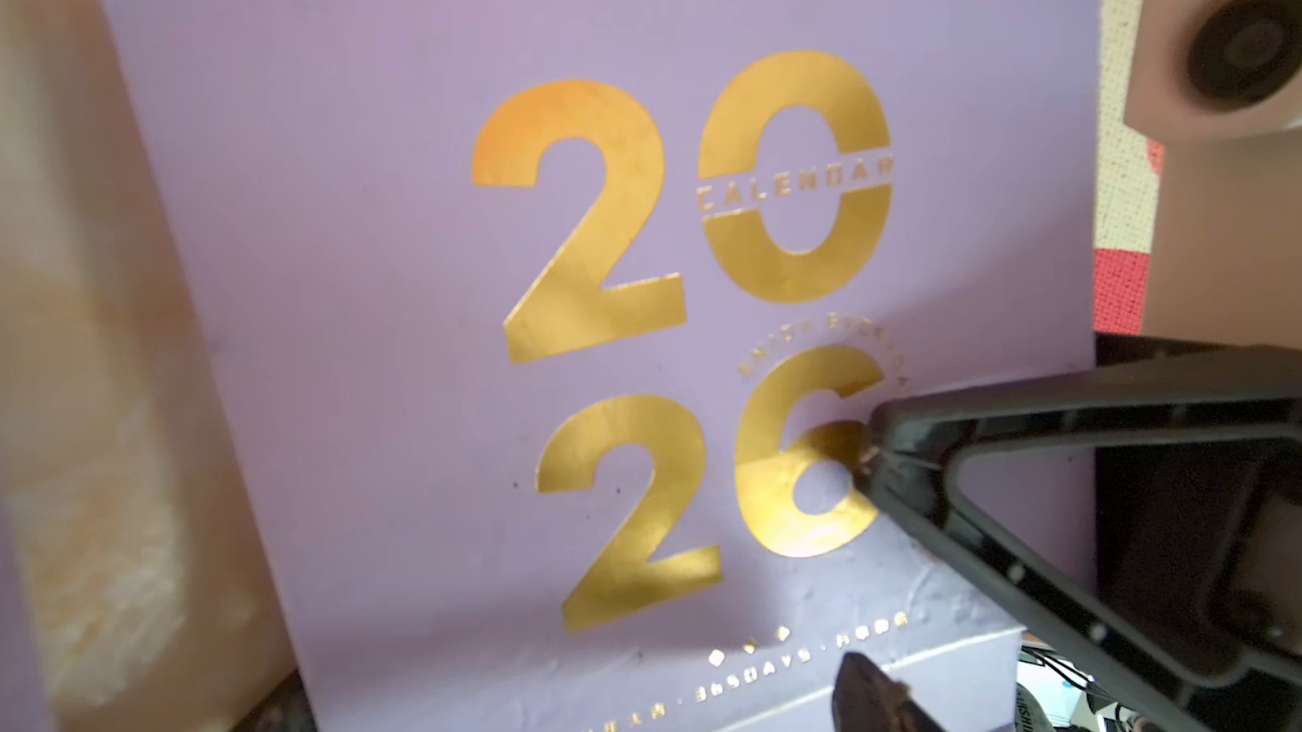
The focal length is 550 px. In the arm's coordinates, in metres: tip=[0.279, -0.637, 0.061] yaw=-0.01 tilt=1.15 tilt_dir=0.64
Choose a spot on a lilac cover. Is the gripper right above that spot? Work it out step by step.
Lilac cover: pixel (320, 78)
Where the gripper would land: (575, 681)
Offset right in the image: about -0.048 m
Offset up in the image: about 0.081 m
Image right, in the arm's axes = (cos(yaw), sin(yaw)) = (cos(-0.01), sin(-0.01)) = (1.000, -0.010)
Image up, in the arm's axes = (-sin(yaw), cos(yaw)) = (0.010, 1.000)
Move = offset right * image right + offset up * image up = -0.048 * (1.000, -0.010) + 0.081 * (0.010, 1.000) = (-0.047, 0.081) m
Goal = tip + move = (0.279, -0.637) + (-0.047, 0.081) = (0.232, -0.556) m
Distance to move = sqrt((-0.047)^2 + 0.081^2) = 0.094 m
Lined up (within 0.02 m)? 0.094 >= 0.02, so no
